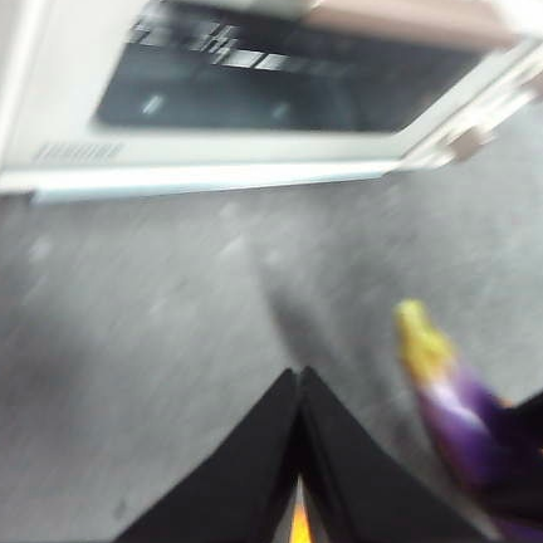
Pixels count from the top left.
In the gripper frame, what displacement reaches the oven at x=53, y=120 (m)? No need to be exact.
0.11 left; 0.03 up; 0.15 forward
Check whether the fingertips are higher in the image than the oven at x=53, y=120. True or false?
False.
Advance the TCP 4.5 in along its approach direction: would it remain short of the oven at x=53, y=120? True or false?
True.
